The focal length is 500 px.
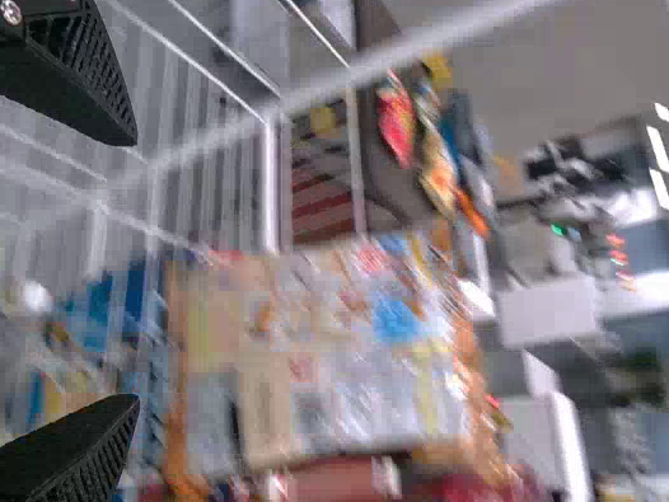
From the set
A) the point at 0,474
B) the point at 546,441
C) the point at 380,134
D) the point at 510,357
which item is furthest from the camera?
the point at 510,357

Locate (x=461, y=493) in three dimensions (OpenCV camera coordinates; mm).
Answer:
(76, 147, 295)

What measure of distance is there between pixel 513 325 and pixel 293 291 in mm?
5057

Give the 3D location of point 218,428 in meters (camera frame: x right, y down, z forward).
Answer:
(-0.068, 0.105, 0.291)

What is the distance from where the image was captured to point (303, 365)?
303mm

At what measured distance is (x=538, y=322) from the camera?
4.841 m

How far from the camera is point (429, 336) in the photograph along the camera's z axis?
0.318 metres

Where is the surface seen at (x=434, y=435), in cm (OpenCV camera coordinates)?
(6.0, 11.1, 29.6)

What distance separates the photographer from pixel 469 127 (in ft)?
5.407

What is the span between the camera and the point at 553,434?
9.590ft

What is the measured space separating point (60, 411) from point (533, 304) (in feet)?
16.621

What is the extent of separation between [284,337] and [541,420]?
3.137m

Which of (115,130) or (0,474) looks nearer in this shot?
(0,474)

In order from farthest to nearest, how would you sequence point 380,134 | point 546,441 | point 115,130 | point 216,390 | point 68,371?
point 546,441
point 380,134
point 68,371
point 216,390
point 115,130

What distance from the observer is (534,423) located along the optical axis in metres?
3.007

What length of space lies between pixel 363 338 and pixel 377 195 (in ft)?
3.122

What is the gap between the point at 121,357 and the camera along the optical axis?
405 mm

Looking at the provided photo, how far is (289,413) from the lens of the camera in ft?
0.954

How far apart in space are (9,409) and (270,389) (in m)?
0.252

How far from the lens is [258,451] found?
0.928 ft

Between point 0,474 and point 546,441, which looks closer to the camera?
point 0,474

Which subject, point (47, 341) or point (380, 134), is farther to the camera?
point (380, 134)

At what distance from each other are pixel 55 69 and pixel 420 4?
6.733 ft
